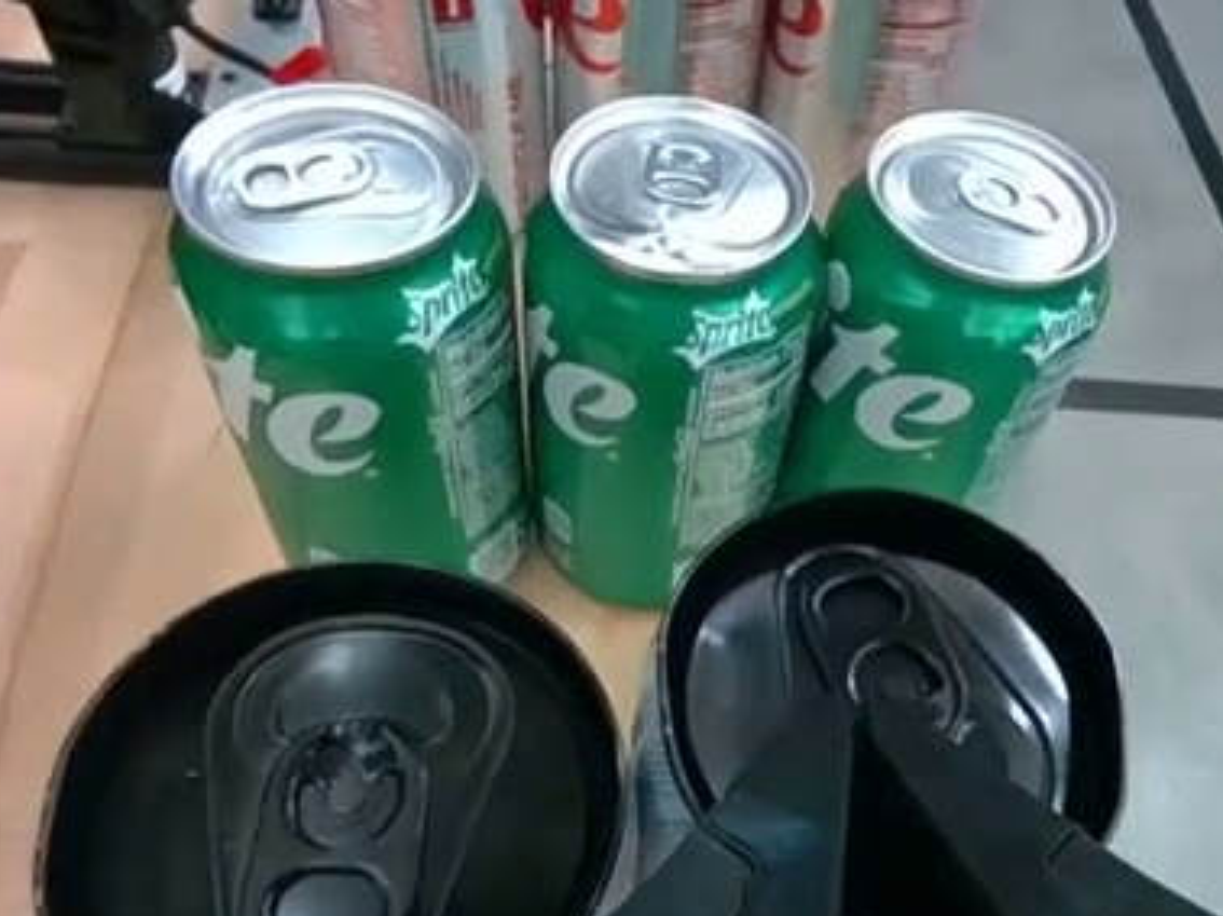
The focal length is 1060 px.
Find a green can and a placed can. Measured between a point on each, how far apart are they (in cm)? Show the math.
Green can: pixel (341, 237), depth ≈ 18.8 cm
Placed can: pixel (658, 46), depth ≈ 29.9 cm
Difference in the image plane ≈ 10.0 cm
Depth difference = 29.9 - 18.8 = 11.1 cm
Total distance = √(difference in the image plane² + depth difference²) = √(10.0² + 11.1²) = 14.9 cm
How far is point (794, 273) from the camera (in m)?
0.209
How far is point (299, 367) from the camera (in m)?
0.195
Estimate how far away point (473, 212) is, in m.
0.200
